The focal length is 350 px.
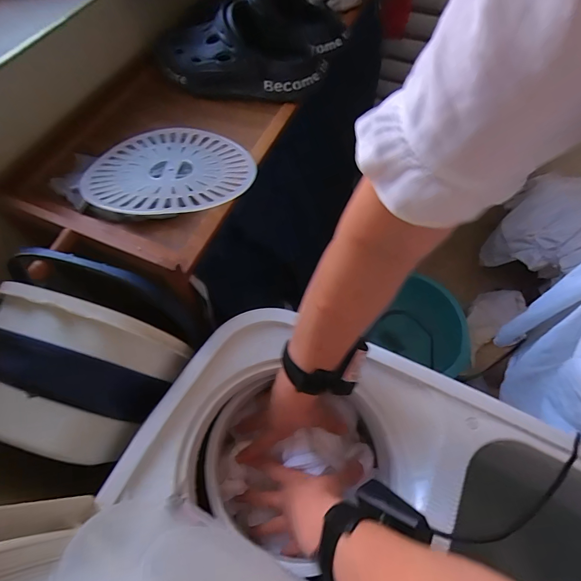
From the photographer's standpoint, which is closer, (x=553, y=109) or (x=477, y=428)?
(x=553, y=109)

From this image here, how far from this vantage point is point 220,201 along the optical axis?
0.421 m

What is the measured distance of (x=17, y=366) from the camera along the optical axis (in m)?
0.377

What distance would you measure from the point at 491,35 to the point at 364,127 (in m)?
0.086

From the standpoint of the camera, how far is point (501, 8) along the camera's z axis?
0.149m

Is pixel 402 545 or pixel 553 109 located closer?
pixel 553 109

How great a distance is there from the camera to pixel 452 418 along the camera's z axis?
1.339 ft

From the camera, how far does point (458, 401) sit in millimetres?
415

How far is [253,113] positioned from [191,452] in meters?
0.512

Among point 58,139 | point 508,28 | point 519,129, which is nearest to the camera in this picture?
point 508,28

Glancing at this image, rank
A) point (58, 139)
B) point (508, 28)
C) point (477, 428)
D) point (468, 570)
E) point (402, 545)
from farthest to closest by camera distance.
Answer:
point (58, 139) → point (477, 428) → point (402, 545) → point (468, 570) → point (508, 28)

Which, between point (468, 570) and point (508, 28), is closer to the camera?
point (508, 28)

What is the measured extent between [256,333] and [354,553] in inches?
9.76

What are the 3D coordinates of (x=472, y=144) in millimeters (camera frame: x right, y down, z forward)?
(95, -76, 182)

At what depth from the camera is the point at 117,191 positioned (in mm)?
436

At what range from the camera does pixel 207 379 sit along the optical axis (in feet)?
1.379

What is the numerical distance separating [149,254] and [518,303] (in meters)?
1.316

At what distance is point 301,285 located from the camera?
34.35 inches

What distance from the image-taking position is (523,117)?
169 millimetres

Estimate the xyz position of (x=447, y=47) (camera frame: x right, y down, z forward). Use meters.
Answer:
(0.080, -0.124, 0.177)

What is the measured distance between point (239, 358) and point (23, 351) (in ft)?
0.763

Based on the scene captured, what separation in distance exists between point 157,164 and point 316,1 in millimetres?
550

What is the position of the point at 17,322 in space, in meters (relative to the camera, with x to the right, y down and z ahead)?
(-0.292, 0.034, 0.374)
